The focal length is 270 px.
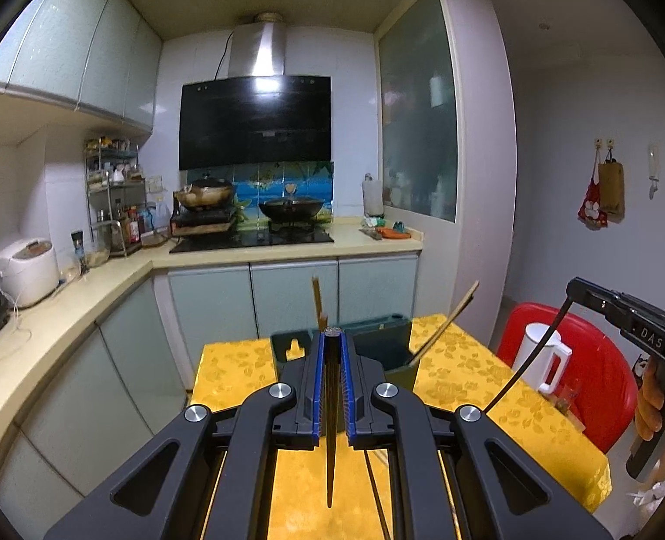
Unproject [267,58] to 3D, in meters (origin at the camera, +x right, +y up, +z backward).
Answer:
(-0.359, 1.203, -1.139)

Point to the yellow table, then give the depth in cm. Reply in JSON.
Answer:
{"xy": [460, 377], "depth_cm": 48.3}

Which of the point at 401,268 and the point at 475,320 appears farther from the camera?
the point at 401,268

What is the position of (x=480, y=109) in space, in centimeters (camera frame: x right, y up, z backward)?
(55.9, 60.6, -76.5)

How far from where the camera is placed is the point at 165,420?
2.776 feet

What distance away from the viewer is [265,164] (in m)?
1.439

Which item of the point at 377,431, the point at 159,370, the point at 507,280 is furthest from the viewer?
the point at 507,280

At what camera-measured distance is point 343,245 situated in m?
1.121

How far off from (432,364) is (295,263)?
2.310ft

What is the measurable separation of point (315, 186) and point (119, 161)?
3.832ft

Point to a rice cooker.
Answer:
[27,272]

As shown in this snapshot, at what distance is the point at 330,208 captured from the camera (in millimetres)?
1599

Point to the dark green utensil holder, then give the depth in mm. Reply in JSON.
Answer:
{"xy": [381, 337], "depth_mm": 385}

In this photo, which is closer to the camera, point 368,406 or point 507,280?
point 368,406

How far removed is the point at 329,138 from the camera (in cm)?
135.5

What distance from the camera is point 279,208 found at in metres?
1.147

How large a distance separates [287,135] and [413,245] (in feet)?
2.841

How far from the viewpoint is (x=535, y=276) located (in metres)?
1.792

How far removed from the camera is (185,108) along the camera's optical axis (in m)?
1.110

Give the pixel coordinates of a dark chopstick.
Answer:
(330,464)

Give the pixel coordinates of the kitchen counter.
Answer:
(68, 298)

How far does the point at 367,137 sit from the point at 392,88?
36.4 centimetres
